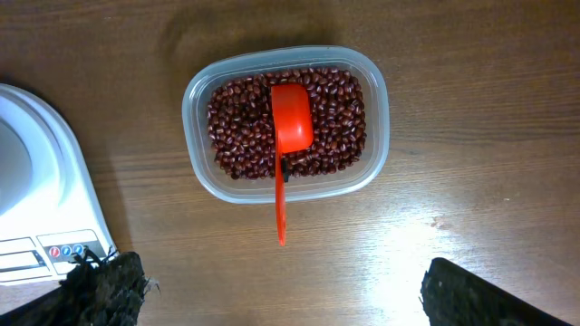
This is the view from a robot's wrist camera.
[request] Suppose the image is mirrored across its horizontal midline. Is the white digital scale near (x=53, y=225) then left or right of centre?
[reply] left
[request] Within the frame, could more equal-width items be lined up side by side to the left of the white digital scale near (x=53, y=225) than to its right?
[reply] no
